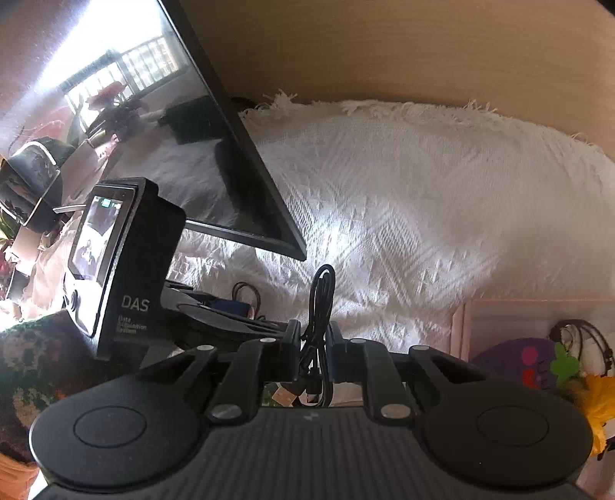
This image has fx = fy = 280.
The z-distance from the camera to the wooden wall at (384, 50) is 17cm.
The z-distance from the camera to the pink box at (538, 312) is 16cm.
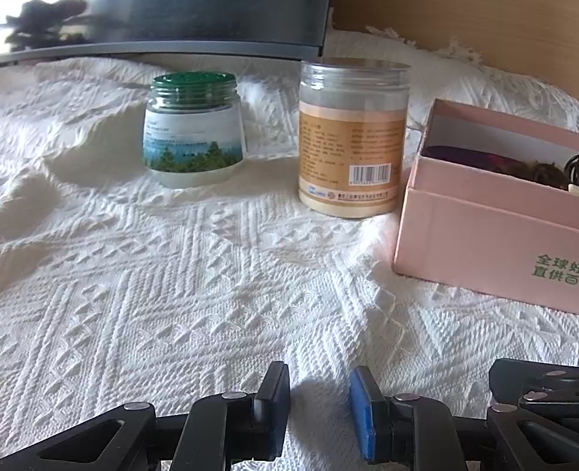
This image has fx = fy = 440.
The z-distance from the camera to the green-lidded jar at (194, 128) is 30cm.
The z-distance from the camera to the orange label at (351, 140) is 27cm.
